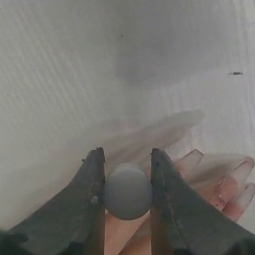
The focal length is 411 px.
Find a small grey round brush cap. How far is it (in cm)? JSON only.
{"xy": [129, 191], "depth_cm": 12.3}
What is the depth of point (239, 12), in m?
0.147
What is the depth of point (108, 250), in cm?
19.1
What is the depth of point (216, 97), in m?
0.170
